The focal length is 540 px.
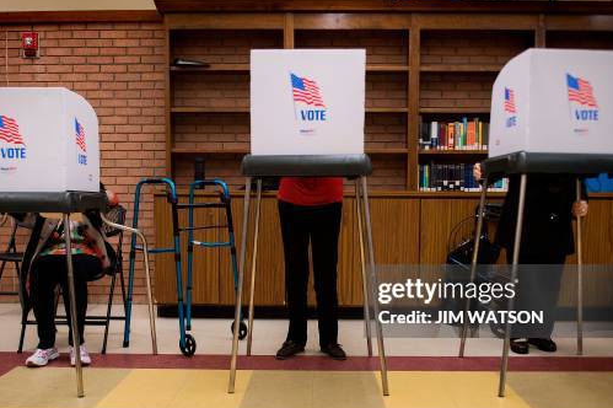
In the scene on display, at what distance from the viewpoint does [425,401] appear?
225 cm

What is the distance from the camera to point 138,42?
458cm

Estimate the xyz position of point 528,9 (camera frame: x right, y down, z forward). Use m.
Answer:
(1.73, -1.51, 4.31)

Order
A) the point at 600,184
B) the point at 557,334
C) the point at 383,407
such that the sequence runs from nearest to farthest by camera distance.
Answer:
the point at 383,407, the point at 557,334, the point at 600,184

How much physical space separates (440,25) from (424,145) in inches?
37.3

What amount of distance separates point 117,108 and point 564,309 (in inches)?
152

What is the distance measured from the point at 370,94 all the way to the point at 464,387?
114 inches

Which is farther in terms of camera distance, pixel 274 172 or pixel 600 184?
pixel 600 184

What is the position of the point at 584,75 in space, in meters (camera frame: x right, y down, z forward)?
(1.17, -0.54, 2.34)

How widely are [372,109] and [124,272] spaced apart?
8.14 feet

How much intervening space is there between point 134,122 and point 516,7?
3216mm

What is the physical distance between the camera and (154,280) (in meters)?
4.28

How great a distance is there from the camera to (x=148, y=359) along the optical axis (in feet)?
9.25

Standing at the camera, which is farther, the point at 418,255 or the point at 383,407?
the point at 418,255

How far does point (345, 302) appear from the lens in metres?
3.93

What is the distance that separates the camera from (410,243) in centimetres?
393

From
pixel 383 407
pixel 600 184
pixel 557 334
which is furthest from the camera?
pixel 600 184

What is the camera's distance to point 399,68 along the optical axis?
4.38 metres

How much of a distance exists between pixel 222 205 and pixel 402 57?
243cm

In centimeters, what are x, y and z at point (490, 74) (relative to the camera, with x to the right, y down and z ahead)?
(154, -108, 460)

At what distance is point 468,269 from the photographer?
3.70 metres

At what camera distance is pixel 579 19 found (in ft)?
14.3
